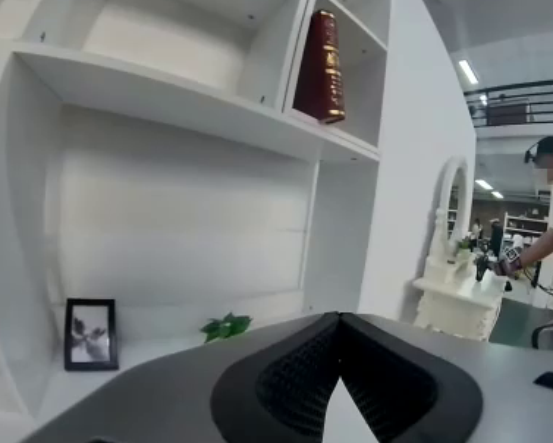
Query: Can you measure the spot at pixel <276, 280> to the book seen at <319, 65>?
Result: approx. 24.0 in
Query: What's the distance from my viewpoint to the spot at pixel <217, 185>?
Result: approx. 23.1 in
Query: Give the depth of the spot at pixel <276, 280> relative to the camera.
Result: approx. 28.3 in
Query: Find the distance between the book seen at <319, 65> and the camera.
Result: approx. 13.8 in
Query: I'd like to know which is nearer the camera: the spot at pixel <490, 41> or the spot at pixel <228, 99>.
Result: the spot at pixel <228, 99>
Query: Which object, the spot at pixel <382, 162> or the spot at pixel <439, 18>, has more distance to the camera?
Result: the spot at pixel <439, 18>
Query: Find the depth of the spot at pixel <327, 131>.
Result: approx. 15.8 in
